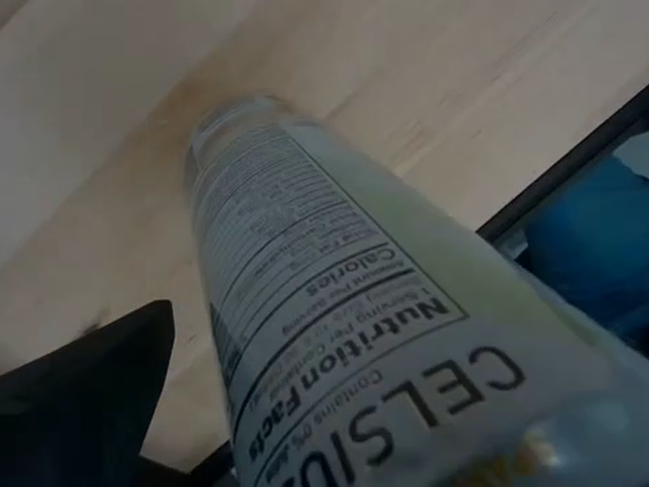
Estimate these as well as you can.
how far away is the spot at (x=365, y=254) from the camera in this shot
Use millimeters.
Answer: It's about 77 millimeters away.
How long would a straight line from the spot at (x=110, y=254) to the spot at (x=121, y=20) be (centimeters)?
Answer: approx 8.5 centimeters
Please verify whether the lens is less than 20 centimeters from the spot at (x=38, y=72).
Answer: yes
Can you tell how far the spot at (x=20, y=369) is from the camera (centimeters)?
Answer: About 6.3 centimeters from the camera.
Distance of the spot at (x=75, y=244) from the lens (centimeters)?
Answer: Close to 16.2 centimeters.
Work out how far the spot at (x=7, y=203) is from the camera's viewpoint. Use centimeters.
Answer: Estimated at 14.6 centimeters.
